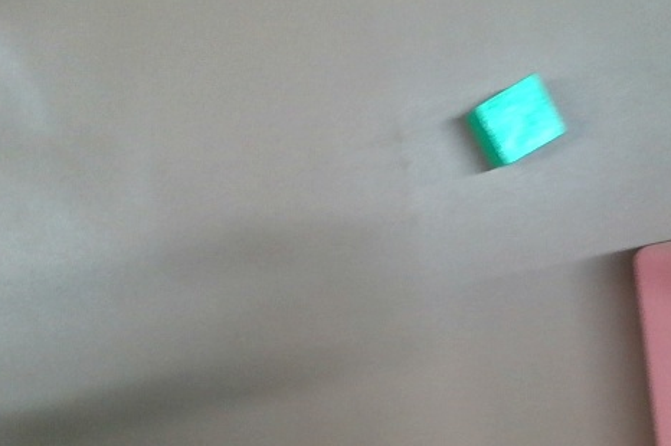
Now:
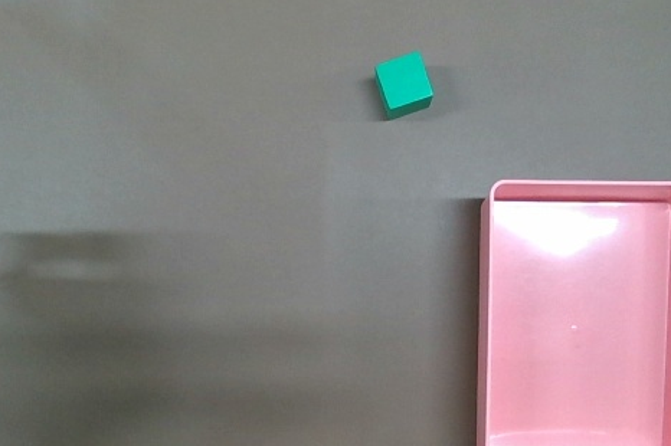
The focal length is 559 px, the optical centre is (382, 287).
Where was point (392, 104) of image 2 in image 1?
[509, 158]
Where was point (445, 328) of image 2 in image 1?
[611, 421]
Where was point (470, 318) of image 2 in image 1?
[641, 402]
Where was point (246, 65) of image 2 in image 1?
[285, 134]
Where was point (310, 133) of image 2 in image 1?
[390, 208]
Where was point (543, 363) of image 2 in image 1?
out of view
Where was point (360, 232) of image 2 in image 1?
[482, 324]
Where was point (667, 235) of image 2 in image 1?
out of view
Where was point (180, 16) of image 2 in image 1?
[180, 85]
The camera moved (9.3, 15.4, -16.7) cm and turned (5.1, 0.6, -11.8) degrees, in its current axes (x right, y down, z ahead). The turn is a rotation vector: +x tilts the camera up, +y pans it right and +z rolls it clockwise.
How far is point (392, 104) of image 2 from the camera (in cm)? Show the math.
Match in image 1: (509, 158)
Lens distortion: small
With the camera's turn undone = (509, 158) rotated by (-5.1, -0.6, 11.8) degrees = (519, 237)
Shift in y = 237 - 104 = 133 px
Pixels from centre = 237 - 287 = -50 px
Depth = (focal length * move down - pixels from centre * move ahead) / shift = (559 * 15.4 - (-50) * (-16.7)) / 133 = (8608.6 - 835) / 133 = 7773.6 / 133 = 58.4 cm
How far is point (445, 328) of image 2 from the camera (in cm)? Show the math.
Match in image 1: (611, 421)
Lens distortion: small
With the camera's turn undone = (611, 421) rotated by (-5.1, -0.6, 11.8) degrees = (573, 519)
Shift in y = 519 - 328 = 191 px
Pixels from centre = 519 - 287 = 232 px
Depth = (focal length * move down - pixels from centre * move ahead) / shift = (559 * 15.4 - 232 * (-16.7)) / 191 = (8608.6 - (-3874.4)) / 191 = 12483 / 191 = 65.4 cm
